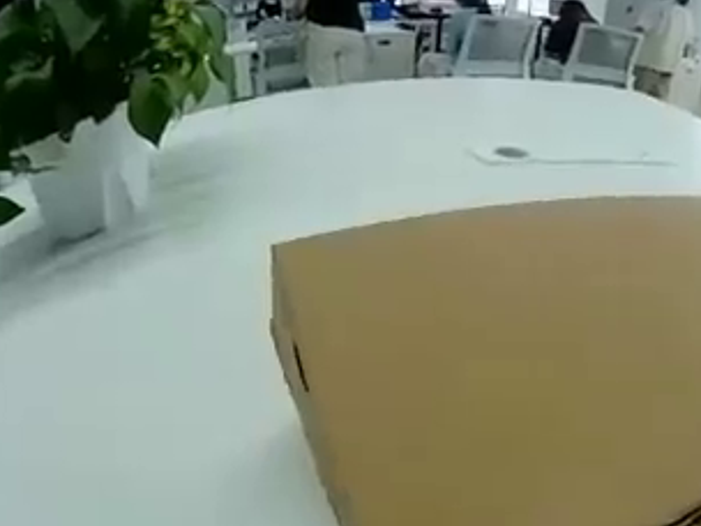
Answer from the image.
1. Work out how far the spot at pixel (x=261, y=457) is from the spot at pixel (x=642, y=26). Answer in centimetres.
371.8 centimetres
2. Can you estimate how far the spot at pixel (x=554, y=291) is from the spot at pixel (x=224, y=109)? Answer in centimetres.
93.4 centimetres
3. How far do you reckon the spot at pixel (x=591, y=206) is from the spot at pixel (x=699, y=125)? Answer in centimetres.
93.8 centimetres
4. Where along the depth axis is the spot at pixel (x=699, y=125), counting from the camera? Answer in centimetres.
83.4 centimetres
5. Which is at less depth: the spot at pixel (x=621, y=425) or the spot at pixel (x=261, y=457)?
the spot at pixel (x=621, y=425)
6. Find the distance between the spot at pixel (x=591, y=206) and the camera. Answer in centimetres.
19.2 centimetres
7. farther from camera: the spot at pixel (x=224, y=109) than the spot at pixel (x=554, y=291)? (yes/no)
yes
